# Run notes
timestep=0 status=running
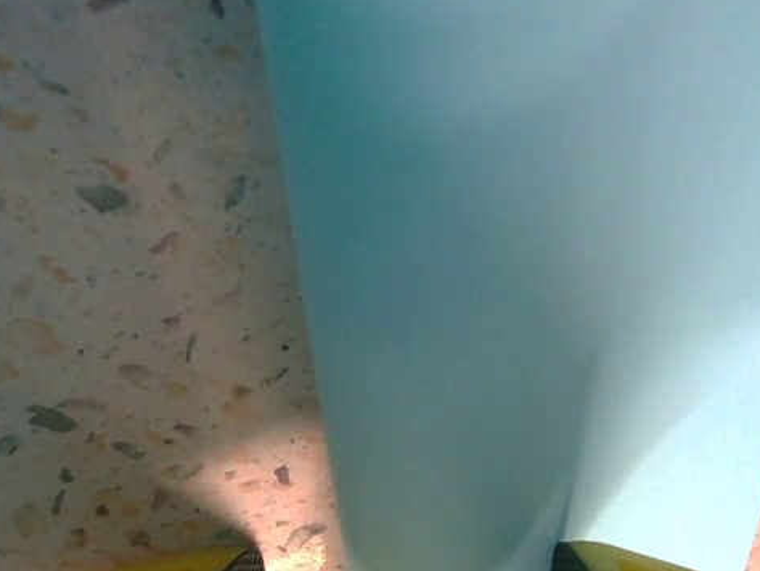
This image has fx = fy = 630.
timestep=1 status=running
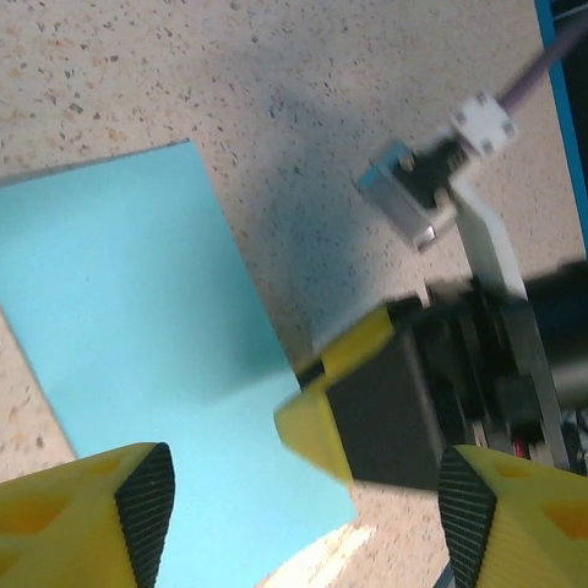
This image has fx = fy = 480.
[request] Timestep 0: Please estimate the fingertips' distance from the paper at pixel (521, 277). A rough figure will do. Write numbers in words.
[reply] forty-seven millimetres
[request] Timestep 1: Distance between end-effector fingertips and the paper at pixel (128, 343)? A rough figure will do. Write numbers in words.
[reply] one hundred twenty-one millimetres
